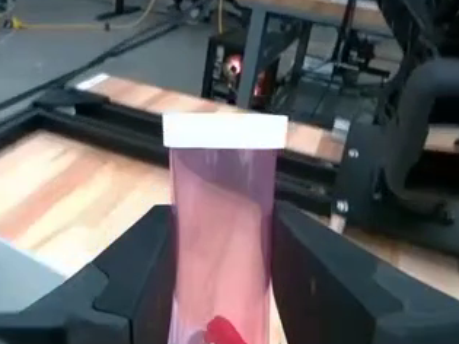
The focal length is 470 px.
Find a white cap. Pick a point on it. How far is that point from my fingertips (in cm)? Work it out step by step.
Where the fingertips would meet: pixel (226, 225), depth ≈ 11.0 cm
White cap: pixel (223, 130), depth ≈ 9.4 cm
Ahead = object depth − fingertip depth = 9.4 − 11.0 = -1.6 cm
Right of the fingertips ≈ -0.2 cm
Down from the fingertips ≈ -2.1 cm
Distance = √(ahead² + right² + down²) = √((-1.6)² + (-0.2)² + (-2.1)²) = 2.6 cm
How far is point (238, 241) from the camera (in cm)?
9.7
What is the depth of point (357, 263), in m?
0.073
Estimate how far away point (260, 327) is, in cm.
10.1
